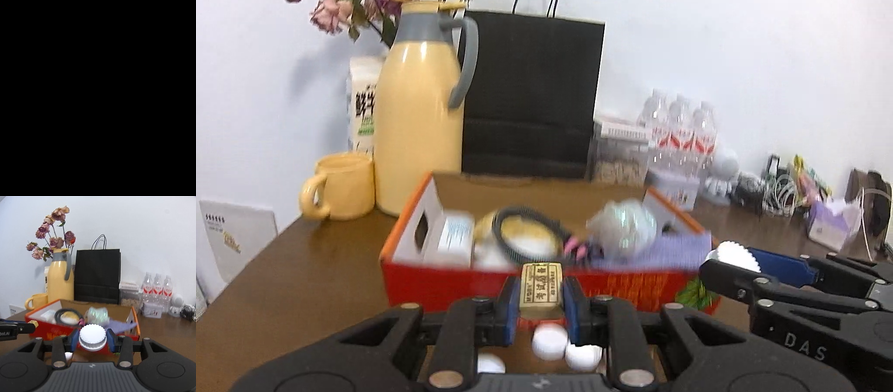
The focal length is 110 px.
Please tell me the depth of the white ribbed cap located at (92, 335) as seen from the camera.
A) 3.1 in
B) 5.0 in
B

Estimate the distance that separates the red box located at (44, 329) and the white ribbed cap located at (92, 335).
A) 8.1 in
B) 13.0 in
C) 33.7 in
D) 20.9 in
A

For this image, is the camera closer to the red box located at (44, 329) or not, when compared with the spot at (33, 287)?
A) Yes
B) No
A

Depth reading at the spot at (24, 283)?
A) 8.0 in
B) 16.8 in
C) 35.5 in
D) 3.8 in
C

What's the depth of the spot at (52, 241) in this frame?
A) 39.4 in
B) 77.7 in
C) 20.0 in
C

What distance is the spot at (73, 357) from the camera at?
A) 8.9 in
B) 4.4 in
A

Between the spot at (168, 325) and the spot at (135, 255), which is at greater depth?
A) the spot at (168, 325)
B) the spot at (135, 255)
B

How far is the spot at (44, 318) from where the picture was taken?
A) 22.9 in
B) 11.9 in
B

